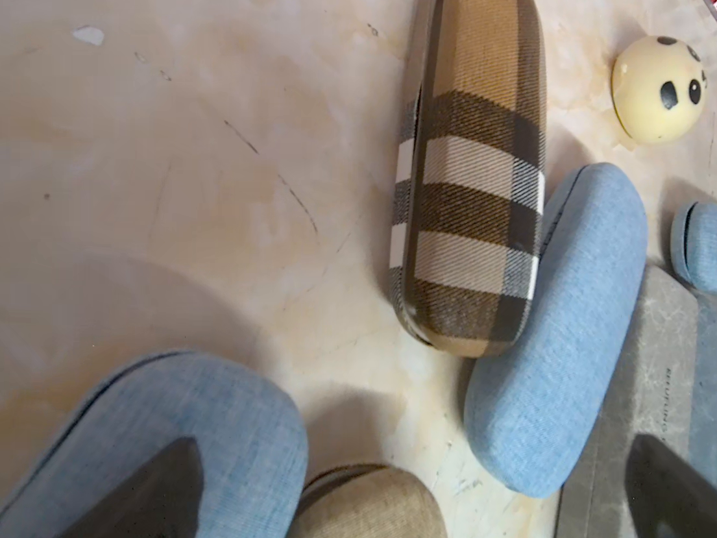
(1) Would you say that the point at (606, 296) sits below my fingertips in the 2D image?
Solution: Nope.
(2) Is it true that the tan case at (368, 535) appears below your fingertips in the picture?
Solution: Yep.
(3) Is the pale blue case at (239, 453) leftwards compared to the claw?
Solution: yep
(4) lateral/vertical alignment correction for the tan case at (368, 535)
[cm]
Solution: Move the gripper 1.3cm to the left and 4.8cm down.
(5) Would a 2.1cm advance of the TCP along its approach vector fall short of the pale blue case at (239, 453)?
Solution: nope
